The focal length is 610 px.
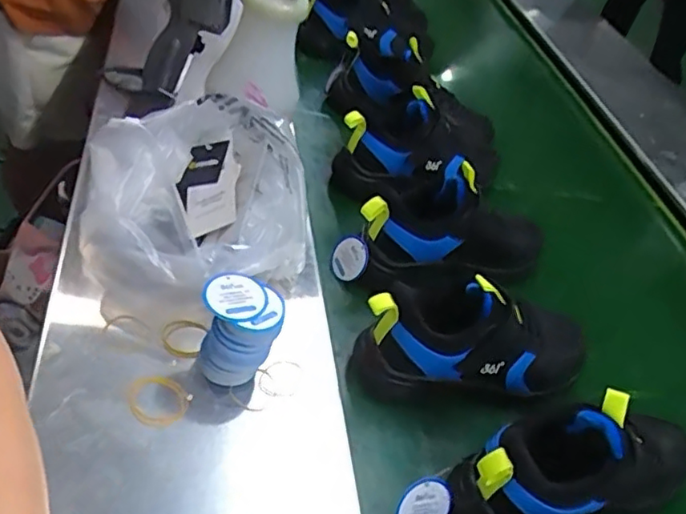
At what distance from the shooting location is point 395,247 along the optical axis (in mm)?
621

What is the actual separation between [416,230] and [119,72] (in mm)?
418

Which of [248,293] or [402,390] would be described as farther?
[402,390]

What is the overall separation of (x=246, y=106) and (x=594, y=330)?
48.2 centimetres

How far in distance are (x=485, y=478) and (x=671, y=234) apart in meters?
0.579

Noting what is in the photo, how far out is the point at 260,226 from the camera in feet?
1.733

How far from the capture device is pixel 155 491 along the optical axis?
0.421m

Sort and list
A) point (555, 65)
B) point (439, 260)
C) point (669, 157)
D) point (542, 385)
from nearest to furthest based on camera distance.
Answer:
1. point (542, 385)
2. point (439, 260)
3. point (669, 157)
4. point (555, 65)

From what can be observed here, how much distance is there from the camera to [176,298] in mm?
507

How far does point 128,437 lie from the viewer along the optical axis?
441 millimetres

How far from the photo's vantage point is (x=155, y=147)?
0.524 meters

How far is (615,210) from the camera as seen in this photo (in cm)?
89.1

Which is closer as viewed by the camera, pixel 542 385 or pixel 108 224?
pixel 108 224

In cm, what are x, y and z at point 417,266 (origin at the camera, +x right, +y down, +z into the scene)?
(7.7, 0.9, 62.9)

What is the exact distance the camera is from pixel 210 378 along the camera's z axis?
1.608 ft

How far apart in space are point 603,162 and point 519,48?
341 millimetres

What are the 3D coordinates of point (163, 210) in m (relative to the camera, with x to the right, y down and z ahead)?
(-0.149, -0.038, 0.506)

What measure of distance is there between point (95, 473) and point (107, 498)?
0.020 m

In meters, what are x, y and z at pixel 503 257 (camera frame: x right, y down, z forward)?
(0.176, 0.000, 0.669)

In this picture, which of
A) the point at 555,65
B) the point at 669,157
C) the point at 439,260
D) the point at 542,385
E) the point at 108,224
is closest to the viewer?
the point at 108,224

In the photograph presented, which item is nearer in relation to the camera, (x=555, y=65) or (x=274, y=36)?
(x=274, y=36)

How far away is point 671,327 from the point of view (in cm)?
74.6

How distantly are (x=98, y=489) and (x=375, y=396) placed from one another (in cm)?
23.4
